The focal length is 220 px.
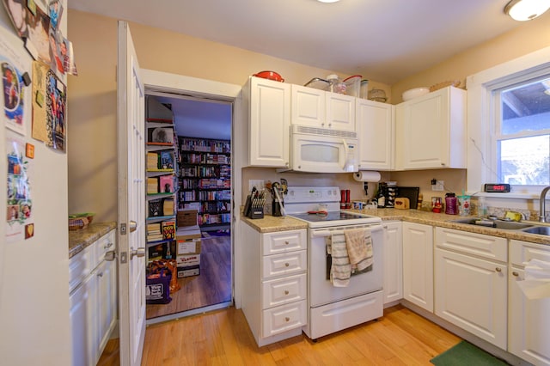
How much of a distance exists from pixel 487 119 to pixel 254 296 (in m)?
2.61

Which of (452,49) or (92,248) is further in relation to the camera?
(452,49)

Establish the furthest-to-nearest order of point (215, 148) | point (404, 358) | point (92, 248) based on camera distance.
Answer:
point (215, 148) > point (404, 358) > point (92, 248)

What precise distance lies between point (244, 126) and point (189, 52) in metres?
0.78

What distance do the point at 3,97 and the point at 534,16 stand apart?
2827 mm

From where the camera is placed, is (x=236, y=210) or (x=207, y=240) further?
(x=207, y=240)

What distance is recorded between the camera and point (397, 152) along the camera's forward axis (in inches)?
97.9

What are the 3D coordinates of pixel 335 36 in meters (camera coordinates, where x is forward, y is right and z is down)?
(1.92, 0.52, -1.26)

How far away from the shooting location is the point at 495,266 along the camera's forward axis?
1.47 meters

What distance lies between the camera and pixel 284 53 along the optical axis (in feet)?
7.19

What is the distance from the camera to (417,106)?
229cm

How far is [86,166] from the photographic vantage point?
164 centimetres

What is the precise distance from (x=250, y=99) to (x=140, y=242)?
1.34m

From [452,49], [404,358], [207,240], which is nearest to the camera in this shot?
[404,358]

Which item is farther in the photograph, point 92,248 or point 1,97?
point 92,248

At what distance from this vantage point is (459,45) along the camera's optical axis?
206 cm

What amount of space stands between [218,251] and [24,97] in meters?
3.62

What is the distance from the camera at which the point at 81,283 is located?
1104mm

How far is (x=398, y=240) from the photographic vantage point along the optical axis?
80.7 inches

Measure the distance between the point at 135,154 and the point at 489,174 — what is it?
9.50ft

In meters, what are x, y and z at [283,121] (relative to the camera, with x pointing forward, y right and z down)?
(1.94, 0.07, -0.54)

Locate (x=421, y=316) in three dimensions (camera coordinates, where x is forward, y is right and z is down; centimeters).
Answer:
(197, 130, 119)

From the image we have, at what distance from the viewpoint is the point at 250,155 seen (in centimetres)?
184
